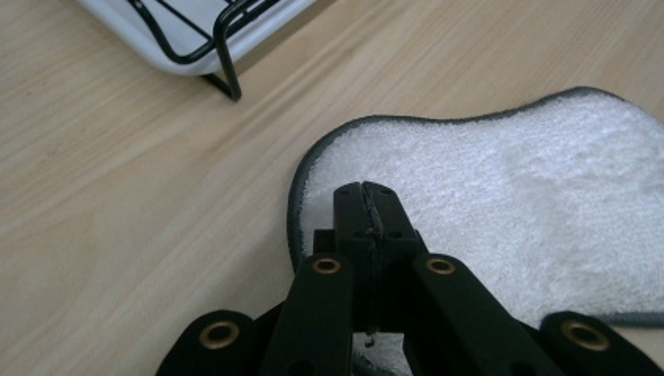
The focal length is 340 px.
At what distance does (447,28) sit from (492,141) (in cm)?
7.1

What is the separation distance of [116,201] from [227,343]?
0.103 meters

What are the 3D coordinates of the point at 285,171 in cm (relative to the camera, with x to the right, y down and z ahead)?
(-1.9, -0.7, 14.0)

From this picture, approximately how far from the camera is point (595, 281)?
12.9 centimetres

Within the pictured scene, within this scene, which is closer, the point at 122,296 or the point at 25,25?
the point at 122,296

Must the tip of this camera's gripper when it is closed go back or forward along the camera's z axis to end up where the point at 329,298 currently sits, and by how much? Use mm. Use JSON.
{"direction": "back", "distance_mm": 52}

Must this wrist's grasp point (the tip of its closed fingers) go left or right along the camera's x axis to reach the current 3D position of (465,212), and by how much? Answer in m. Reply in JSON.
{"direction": "right", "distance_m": 0.039}

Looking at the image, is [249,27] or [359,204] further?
[249,27]

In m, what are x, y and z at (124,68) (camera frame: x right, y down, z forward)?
(-0.095, -0.055, 0.154)

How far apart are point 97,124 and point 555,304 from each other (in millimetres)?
188

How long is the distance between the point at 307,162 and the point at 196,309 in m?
0.067

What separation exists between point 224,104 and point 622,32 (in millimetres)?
219

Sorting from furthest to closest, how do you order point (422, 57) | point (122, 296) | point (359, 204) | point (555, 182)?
point (422, 57)
point (555, 182)
point (122, 296)
point (359, 204)

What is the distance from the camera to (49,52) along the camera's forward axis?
0.508 feet

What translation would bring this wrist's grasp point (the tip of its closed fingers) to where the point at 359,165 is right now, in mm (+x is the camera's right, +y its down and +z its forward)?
(1, -16, 18)

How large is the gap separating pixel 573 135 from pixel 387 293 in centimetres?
13.1

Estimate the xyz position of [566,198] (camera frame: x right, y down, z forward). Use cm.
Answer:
(9.7, 0.4, 14.1)

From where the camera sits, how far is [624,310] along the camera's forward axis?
116 millimetres

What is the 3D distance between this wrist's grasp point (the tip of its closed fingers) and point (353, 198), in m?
0.016

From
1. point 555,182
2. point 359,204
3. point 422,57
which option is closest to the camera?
point 359,204

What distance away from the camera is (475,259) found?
0.113 metres

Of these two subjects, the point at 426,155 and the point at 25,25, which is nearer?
the point at 426,155

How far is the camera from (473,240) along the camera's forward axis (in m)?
0.117

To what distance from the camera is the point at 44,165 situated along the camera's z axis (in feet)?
0.439

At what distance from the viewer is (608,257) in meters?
0.133

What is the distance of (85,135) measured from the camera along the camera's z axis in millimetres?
140

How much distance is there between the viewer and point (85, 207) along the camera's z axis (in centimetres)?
12.8
